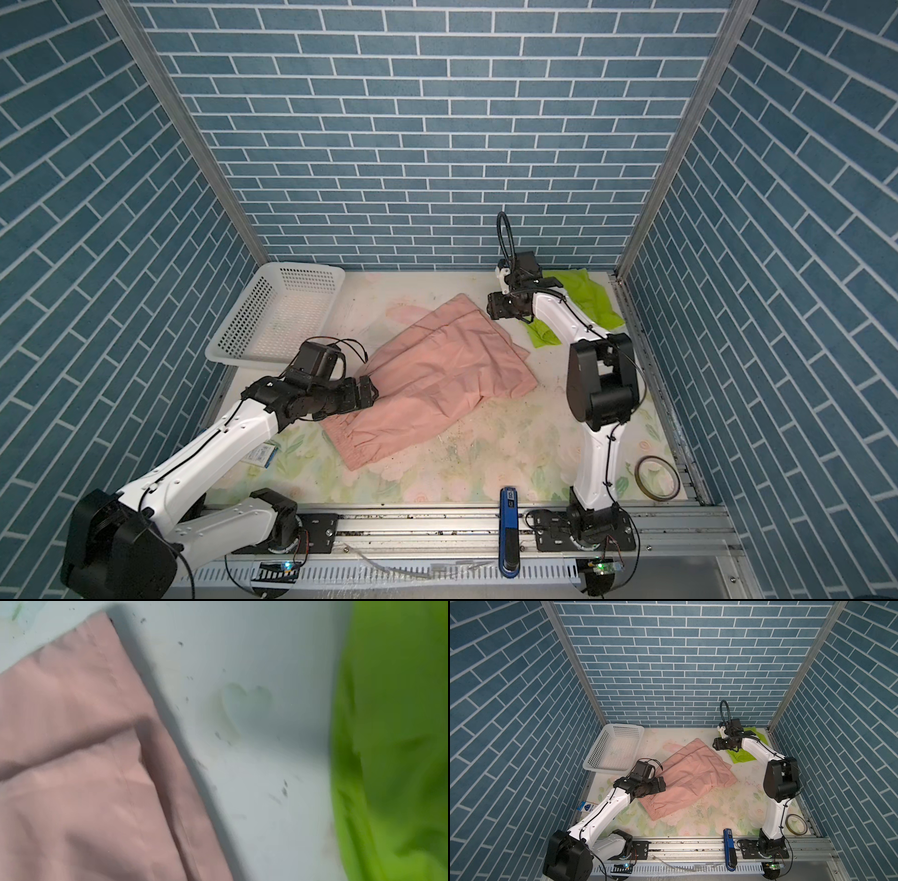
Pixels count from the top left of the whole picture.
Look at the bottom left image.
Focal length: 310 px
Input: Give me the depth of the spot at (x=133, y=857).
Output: 19.7 cm
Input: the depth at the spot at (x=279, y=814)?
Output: 20.9 cm
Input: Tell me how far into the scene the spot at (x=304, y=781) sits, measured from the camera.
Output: 21.3 cm
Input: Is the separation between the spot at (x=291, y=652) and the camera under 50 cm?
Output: Yes
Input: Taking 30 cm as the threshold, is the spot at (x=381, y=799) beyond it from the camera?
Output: No
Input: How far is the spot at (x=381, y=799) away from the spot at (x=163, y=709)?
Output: 13.8 cm
